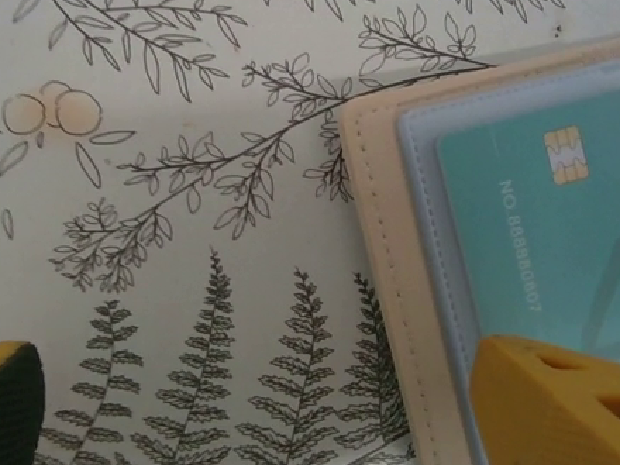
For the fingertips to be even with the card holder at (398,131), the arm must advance 4cm.
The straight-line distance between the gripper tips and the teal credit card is 7cm.
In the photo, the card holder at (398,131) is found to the right of the gripper.
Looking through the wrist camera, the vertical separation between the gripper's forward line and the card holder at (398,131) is 3cm up.
